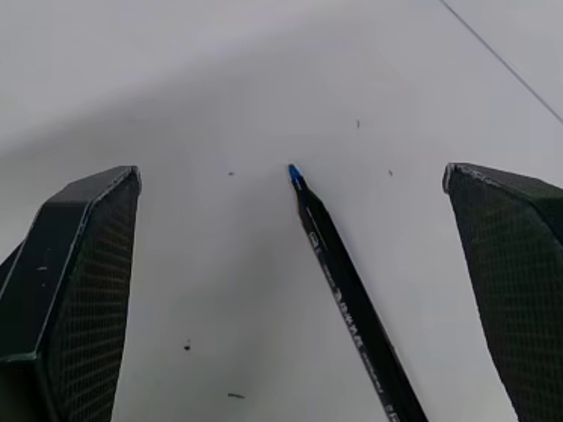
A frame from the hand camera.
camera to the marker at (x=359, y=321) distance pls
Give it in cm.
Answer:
22.5 centimeters
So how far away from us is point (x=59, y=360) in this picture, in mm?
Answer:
62 millimeters
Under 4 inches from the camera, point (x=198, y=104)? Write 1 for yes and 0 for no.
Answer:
0
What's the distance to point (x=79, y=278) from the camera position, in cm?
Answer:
6.7 centimeters
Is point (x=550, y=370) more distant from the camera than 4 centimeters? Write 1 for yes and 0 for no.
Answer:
1
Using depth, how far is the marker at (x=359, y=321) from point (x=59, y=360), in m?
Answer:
0.173 meters
